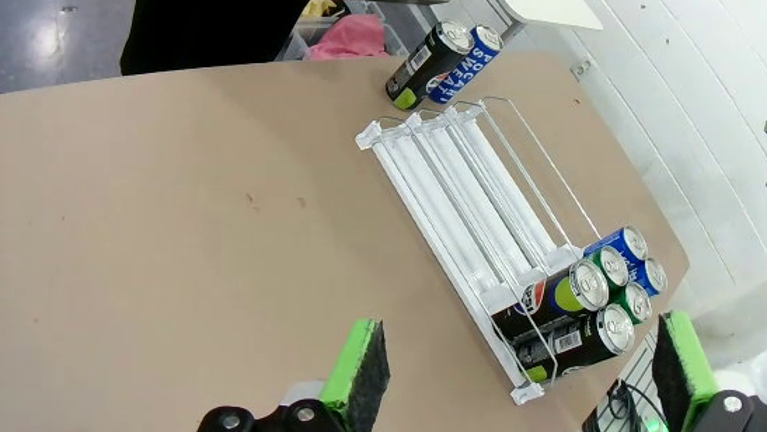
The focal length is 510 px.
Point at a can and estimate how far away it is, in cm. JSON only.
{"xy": [448, 44], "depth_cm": 62.3}
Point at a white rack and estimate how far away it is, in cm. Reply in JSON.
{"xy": [494, 247], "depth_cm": 65.9}
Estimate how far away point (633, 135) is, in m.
2.035
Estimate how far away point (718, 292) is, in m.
1.876
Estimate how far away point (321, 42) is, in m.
1.822
